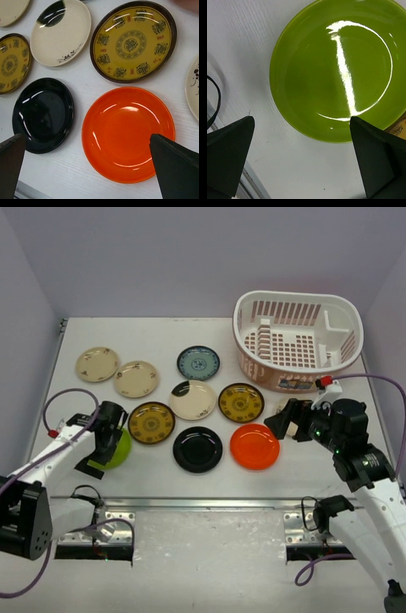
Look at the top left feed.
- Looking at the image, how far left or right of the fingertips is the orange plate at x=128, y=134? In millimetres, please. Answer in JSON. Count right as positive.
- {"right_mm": 66}
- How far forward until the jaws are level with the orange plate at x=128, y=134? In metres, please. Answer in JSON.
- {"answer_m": 0.108}
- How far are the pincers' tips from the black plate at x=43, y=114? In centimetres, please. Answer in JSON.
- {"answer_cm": 28.4}
